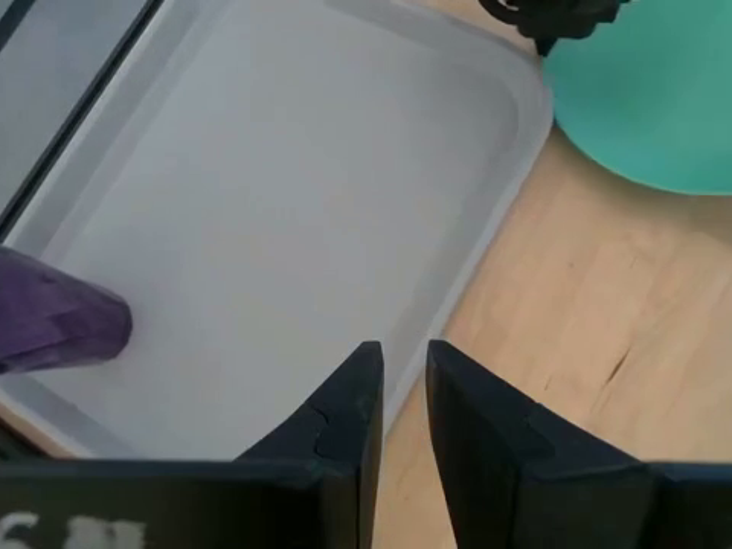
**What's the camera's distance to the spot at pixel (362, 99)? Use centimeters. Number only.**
43.1

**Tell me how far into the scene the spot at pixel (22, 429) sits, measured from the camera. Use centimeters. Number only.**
39.9

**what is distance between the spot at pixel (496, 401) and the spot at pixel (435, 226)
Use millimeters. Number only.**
335

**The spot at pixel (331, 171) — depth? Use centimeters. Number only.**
42.1

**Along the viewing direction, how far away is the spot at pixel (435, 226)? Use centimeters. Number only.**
40.3

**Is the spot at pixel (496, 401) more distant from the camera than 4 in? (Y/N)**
N.

